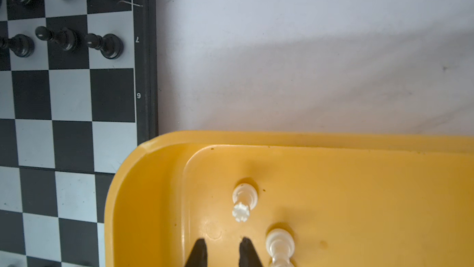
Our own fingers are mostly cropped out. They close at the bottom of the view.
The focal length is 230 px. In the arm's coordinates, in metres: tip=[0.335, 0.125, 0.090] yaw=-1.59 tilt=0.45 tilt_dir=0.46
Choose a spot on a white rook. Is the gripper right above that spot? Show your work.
White rook: pixel (244, 200)
Spot straight below the gripper: (237, 197)
Error right in the image ≈ 0.005 m
Error up in the image ≈ -0.002 m
Image right, in the arm's axes = (cos(yaw), sin(yaw)) = (cos(-1.59), sin(-1.59)) = (-0.019, -1.000)
Image up, in the arm's axes = (-sin(yaw), cos(yaw)) = (1.000, -0.019)
Move = error right * image right + error up * image up = 0.005 * (-0.019, -1.000) + (-0.002) * (1.000, -0.019) = (-0.002, -0.005) m
Goal = tip + move = (0.335, 0.125) + (-0.002, -0.005) = (0.333, 0.120) m
Distance to move = sqrt((-0.002)^2 + (-0.005)^2) = 0.005 m
Lined up (within 0.02 m)? 0.005 < 0.02, so yes
